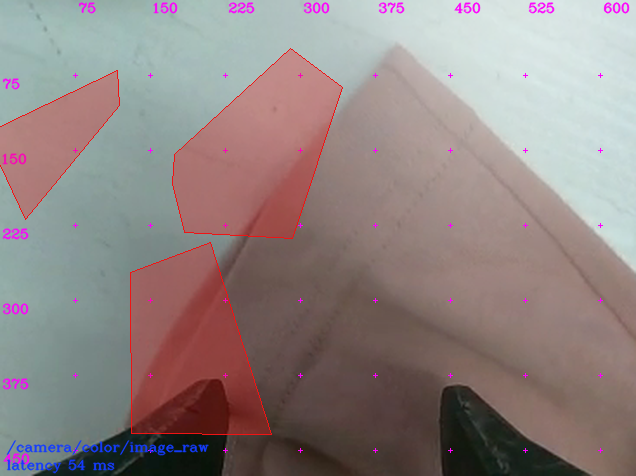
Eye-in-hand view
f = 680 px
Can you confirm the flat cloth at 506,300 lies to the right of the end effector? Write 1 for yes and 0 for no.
1
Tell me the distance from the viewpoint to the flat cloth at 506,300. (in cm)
It's roughly 16.2 centimeters from the lens.
